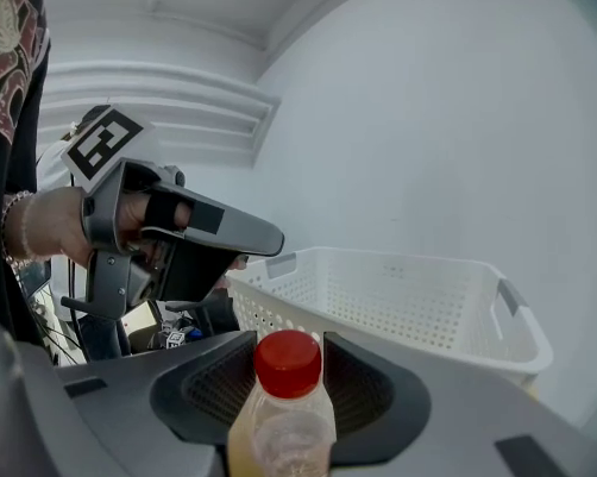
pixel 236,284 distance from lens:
23.7 cm
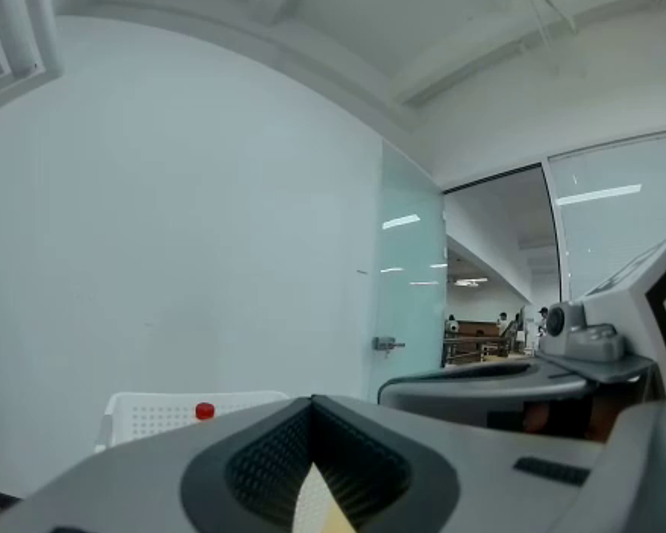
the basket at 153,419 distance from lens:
29.5 cm
